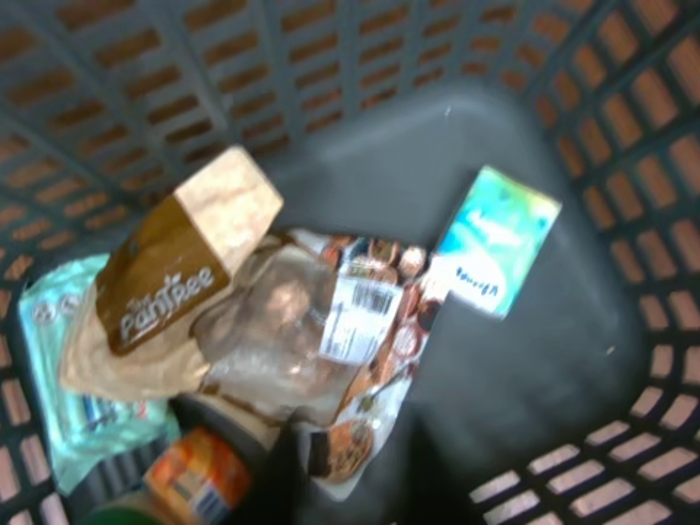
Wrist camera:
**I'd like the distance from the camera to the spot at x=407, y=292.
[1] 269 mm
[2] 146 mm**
[1] 269 mm

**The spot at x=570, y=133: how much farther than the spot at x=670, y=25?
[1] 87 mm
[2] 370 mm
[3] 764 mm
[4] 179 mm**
[1] 87 mm

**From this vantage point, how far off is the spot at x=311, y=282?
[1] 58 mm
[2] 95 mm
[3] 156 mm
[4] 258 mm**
[4] 258 mm

